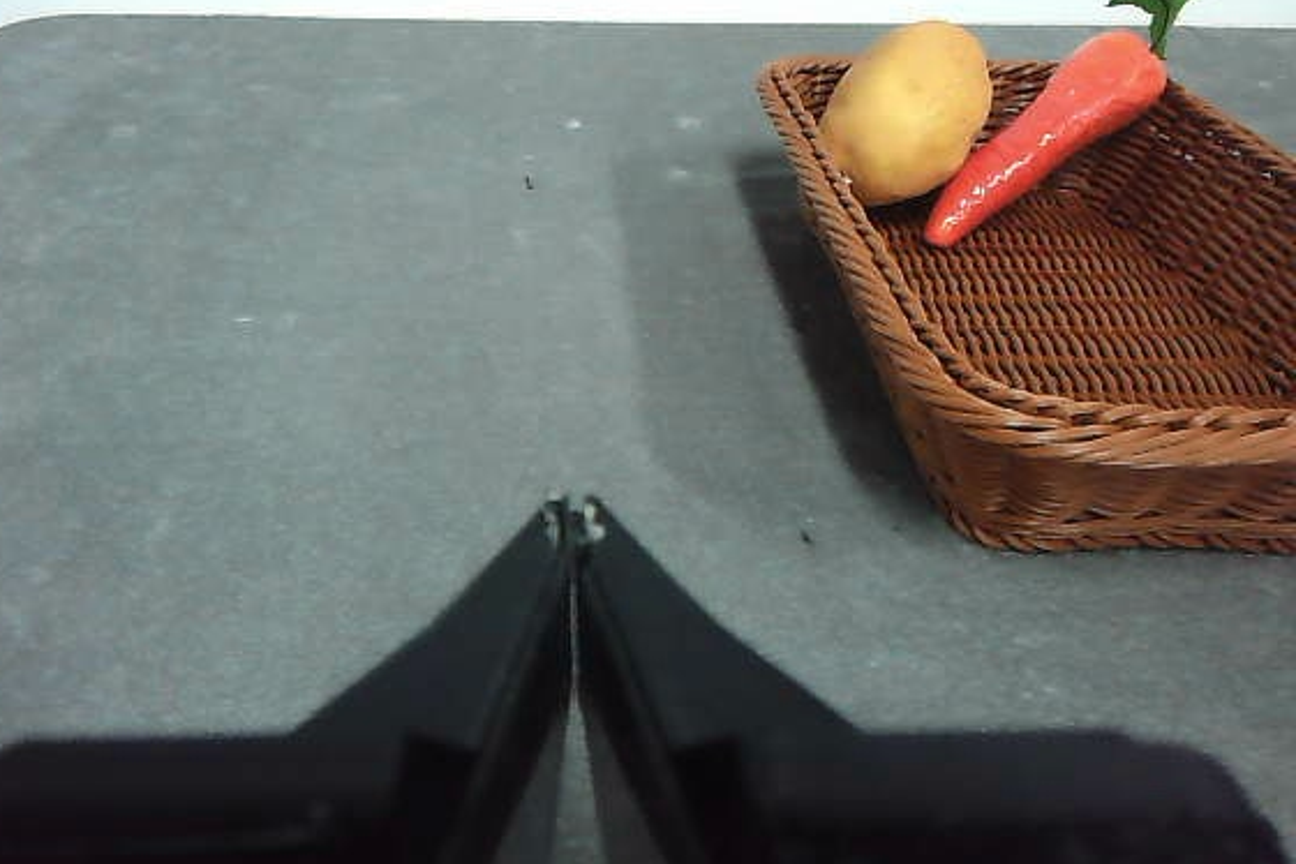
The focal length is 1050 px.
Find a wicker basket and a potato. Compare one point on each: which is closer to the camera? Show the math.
Wicker basket: pixel (1089, 363), depth ≈ 37.9 cm
Potato: pixel (909, 109), depth ≈ 42.7 cm
Compare the depths: 37.9 < 42.7
Closer: wicker basket
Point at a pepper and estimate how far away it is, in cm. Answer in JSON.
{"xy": [1107, 82], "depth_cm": 45.9}
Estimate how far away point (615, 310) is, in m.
0.418
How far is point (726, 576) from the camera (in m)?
0.298
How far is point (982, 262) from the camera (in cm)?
44.2
